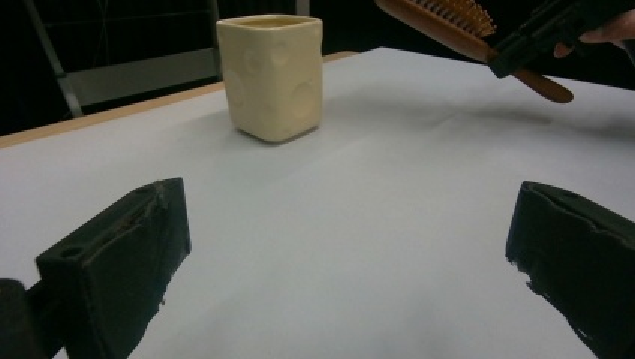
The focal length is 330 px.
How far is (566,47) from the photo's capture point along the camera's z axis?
1.059ft

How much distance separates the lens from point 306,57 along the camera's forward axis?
0.305 meters

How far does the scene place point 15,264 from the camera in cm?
20.0

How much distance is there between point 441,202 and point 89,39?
174.0 cm

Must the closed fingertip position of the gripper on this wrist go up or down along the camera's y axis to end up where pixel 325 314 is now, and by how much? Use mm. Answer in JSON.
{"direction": "down", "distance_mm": 64}

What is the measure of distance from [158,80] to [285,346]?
1.798 metres

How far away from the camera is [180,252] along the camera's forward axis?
0.278ft

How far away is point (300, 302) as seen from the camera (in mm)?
178

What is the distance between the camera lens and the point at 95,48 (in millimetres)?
1458

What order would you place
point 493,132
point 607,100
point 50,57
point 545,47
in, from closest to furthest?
point 545,47
point 493,132
point 607,100
point 50,57

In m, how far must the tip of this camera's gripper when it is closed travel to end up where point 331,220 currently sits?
0.124

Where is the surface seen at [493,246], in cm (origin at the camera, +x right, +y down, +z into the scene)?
(11.6, 4.4, 21.4)

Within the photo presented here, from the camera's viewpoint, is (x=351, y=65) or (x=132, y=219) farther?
(x=351, y=65)

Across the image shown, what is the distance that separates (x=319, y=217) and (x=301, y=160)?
0.084 metres

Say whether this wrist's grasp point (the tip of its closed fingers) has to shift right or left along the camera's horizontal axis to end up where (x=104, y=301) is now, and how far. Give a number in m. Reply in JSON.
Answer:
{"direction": "left", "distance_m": 0.048}

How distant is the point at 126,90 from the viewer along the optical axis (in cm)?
157.8

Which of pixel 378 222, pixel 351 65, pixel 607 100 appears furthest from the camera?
pixel 351 65

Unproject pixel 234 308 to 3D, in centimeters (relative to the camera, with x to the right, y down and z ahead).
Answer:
(-4.5, 7.0, 17.5)

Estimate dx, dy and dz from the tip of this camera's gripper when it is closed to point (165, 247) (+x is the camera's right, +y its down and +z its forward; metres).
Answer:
(-0.046, 0.009, -0.036)

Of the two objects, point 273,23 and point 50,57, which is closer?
point 273,23

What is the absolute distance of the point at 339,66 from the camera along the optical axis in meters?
0.587

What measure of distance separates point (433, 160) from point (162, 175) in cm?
24.7

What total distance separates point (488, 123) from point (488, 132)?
27 millimetres

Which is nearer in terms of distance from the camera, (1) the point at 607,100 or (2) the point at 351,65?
(1) the point at 607,100

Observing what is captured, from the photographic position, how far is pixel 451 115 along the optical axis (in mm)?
397

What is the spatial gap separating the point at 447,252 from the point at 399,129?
18.7 centimetres

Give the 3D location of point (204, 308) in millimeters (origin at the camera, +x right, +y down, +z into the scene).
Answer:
(-61, 70, 175)
